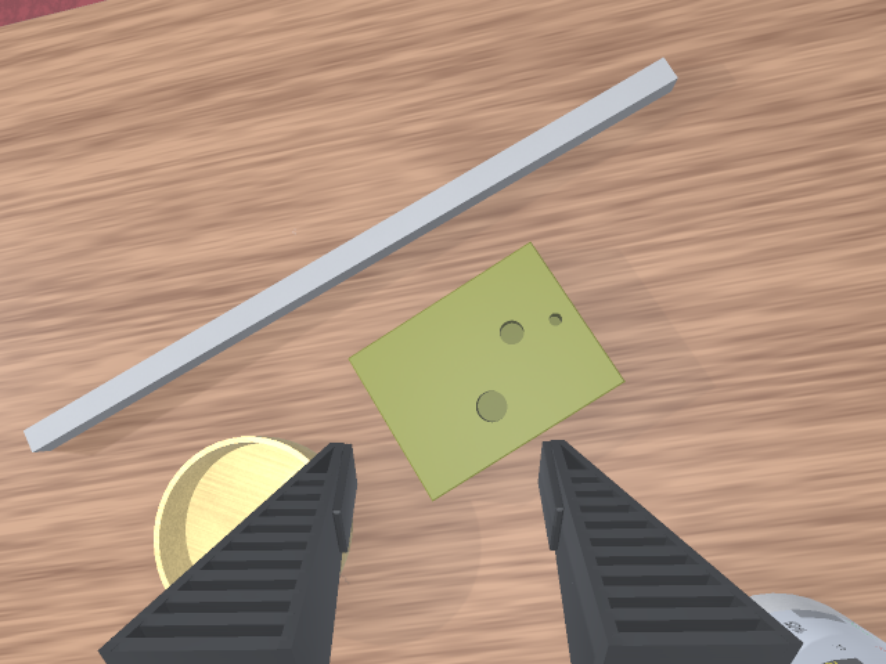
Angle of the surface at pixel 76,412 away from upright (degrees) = 90
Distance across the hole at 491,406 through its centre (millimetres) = 10
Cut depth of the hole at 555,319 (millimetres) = 8
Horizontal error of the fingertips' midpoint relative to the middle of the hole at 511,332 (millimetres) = 38
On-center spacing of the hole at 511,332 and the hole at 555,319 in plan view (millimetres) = 14
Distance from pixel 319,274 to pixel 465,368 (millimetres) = 60
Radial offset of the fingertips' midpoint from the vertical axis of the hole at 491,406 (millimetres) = 15
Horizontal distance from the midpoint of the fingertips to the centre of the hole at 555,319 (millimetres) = 49
